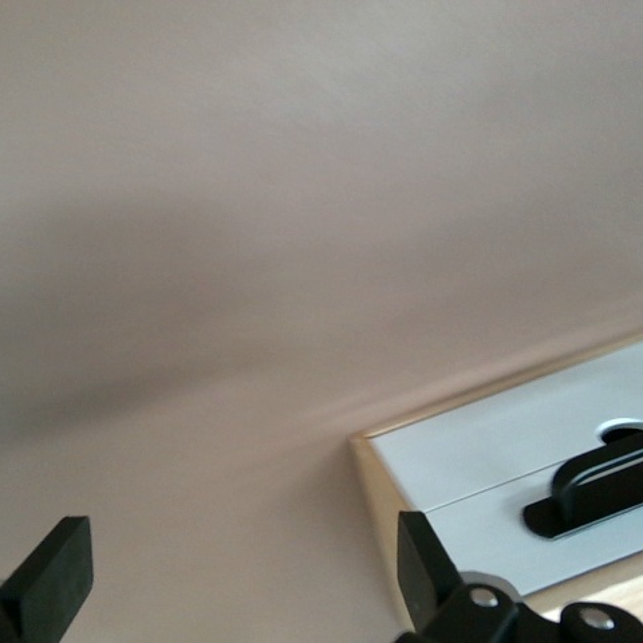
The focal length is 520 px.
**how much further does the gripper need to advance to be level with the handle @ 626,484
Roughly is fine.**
6 inches ahead.

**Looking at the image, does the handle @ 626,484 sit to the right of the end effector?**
Yep

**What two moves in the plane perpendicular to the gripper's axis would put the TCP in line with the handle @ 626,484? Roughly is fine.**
It's 9 inches right and 2 inches down.

